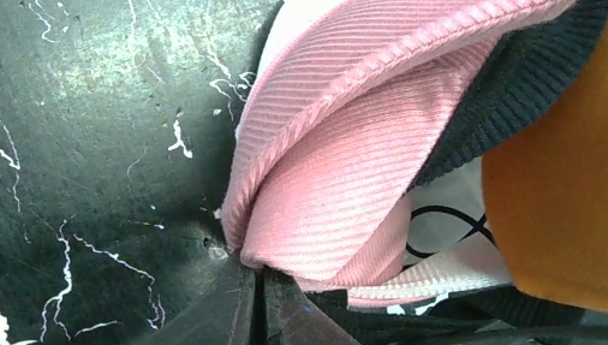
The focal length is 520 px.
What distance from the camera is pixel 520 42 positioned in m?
0.120

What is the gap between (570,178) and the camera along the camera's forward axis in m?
0.128

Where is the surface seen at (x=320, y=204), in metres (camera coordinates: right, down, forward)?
(0.004, 0.007, 0.118)

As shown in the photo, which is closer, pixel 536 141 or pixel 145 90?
pixel 536 141

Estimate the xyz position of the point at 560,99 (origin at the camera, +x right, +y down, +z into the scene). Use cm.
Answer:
(5.9, -1.7, 12.6)

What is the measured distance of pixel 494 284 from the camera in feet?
0.513

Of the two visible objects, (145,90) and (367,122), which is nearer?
(367,122)

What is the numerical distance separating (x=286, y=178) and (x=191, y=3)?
0.401 ft

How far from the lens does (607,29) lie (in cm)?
11.7

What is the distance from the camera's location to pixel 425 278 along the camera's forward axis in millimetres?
164

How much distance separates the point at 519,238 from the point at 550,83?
1.71 inches

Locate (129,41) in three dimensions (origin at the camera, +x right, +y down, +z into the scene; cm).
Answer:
(-6.9, -5.2, 20.4)

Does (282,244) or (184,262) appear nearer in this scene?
(282,244)

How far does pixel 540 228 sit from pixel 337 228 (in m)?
0.056

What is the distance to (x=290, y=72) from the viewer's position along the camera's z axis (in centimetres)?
12.5

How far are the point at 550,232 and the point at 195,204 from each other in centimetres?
13.4

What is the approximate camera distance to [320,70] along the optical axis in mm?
120

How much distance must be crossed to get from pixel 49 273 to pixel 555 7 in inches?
7.38

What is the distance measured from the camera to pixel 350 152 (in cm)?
12.0

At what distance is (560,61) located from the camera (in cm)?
11.8

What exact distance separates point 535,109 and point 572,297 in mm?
52
